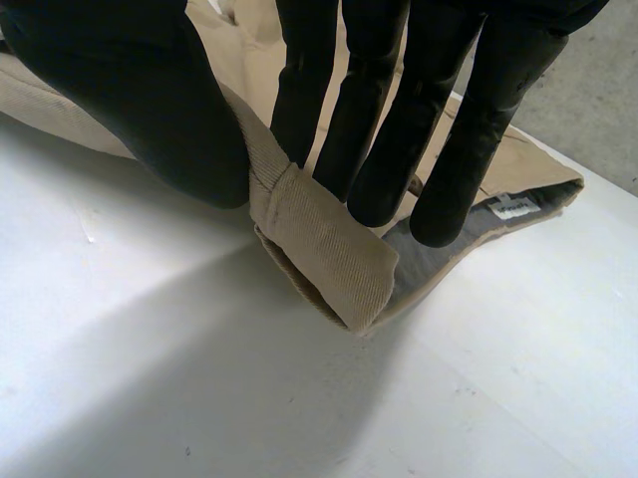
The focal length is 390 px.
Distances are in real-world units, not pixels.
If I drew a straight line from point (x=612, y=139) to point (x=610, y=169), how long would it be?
42 millimetres
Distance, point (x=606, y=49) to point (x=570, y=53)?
40 millimetres
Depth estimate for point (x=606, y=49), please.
515 millimetres
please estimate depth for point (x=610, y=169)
558 millimetres
